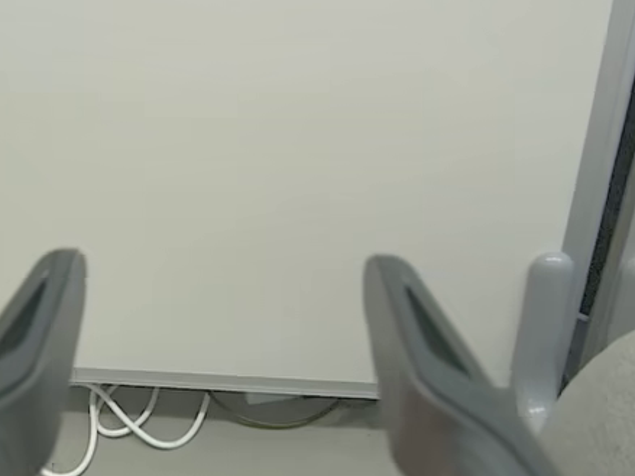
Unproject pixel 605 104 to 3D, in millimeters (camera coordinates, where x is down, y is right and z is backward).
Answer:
(-111, 236, -618)

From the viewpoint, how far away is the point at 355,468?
0.759 m

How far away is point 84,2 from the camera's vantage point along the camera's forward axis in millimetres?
574

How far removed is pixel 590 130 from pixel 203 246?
35.8 centimetres

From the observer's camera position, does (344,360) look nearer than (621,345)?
No

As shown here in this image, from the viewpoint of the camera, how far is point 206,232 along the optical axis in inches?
26.51

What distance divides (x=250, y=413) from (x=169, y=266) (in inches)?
8.84

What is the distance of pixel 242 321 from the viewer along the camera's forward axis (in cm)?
72.1

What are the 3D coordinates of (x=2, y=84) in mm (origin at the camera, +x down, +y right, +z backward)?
(-138, -282, -605)

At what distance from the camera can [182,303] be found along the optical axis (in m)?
0.711

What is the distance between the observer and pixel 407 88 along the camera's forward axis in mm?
611

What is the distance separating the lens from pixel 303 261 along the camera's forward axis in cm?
68.8

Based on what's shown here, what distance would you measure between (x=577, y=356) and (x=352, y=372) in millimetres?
224

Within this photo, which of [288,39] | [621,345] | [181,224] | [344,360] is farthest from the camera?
[344,360]

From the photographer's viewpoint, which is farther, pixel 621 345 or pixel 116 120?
pixel 116 120

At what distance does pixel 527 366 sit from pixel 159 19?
1.591 feet

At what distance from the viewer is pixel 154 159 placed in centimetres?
63.9

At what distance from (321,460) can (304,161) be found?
33.1cm

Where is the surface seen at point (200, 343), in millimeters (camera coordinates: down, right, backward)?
(111, -124, -734)

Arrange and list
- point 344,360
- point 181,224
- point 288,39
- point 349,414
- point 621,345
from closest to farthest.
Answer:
1. point 621,345
2. point 288,39
3. point 181,224
4. point 344,360
5. point 349,414

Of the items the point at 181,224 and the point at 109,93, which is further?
the point at 181,224

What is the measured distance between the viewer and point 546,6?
58.1 cm

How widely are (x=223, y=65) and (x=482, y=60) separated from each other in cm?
21.4
